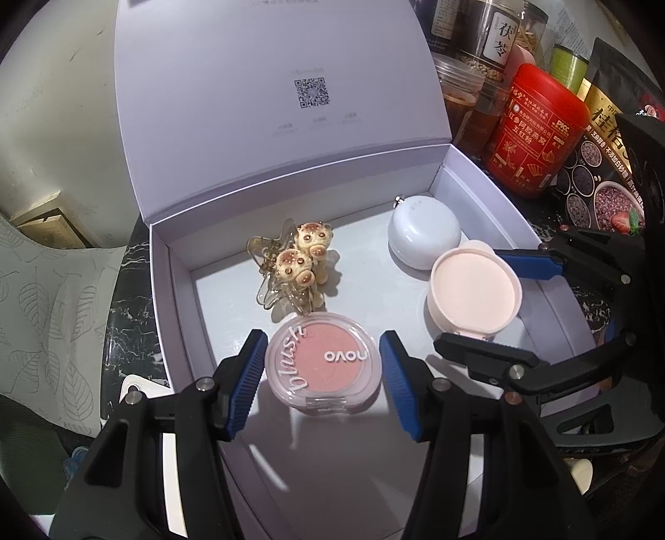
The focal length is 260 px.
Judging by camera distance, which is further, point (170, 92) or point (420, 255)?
point (420, 255)

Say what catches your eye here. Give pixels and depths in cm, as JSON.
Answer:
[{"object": "hair clip", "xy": [290, 266], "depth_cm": 12.6}, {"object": "peach compact", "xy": [474, 290], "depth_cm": 12.7}, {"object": "white round case", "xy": [423, 241], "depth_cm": 14.7}, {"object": "blush compact", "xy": [324, 366], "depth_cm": 11.0}, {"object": "white box", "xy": [174, 266], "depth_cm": 13.5}]

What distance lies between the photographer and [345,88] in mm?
128

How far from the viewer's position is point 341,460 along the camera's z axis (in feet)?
0.37

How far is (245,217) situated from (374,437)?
0.15 metres

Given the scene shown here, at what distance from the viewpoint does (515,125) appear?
7.23 inches

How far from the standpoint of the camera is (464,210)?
18.4cm

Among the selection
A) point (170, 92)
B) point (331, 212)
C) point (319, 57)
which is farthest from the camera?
point (331, 212)

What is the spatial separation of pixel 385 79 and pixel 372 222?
0.11 meters

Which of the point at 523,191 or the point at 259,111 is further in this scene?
the point at 523,191

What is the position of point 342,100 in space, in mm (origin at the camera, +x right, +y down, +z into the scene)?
(11, -100, 130)

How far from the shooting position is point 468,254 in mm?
140

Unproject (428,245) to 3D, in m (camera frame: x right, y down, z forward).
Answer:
(0.064, -0.013, 0.146)

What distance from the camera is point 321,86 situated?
123mm

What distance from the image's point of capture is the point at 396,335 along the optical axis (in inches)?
4.39

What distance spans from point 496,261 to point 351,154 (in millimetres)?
111

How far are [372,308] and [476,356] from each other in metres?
0.07

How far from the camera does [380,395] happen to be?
0.13m
